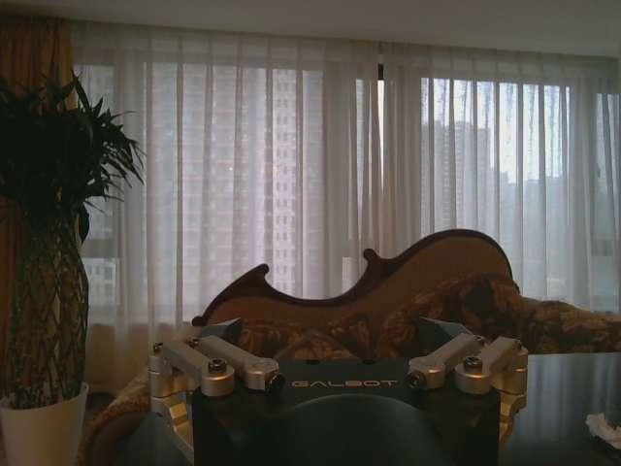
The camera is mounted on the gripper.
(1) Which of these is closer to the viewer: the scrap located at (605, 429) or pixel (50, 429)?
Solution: scrap located at (605, 429)
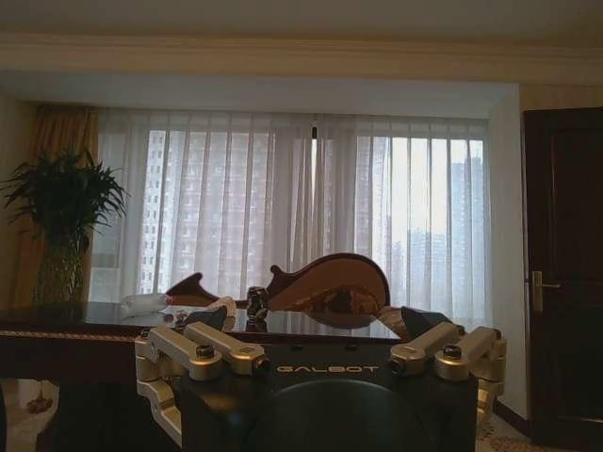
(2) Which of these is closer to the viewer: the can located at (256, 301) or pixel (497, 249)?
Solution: can located at (256, 301)
